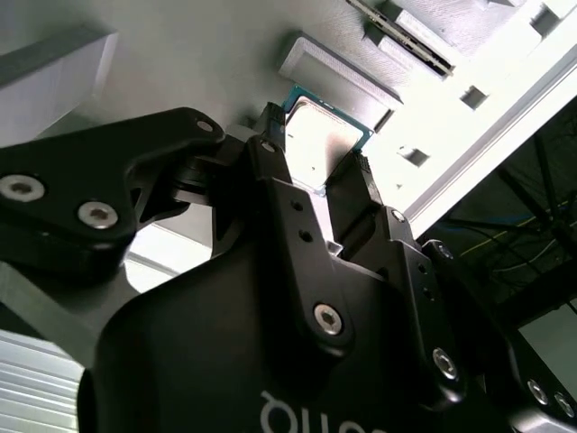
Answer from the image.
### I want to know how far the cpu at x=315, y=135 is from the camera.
5.9in

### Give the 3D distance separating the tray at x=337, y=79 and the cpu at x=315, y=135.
1.1in

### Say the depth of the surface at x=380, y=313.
3.4in

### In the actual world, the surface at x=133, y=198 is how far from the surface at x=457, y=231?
53.0in

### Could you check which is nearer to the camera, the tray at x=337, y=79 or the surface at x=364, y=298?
The surface at x=364, y=298

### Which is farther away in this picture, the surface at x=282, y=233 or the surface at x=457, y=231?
The surface at x=457, y=231

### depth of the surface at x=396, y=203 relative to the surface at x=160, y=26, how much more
2.6in

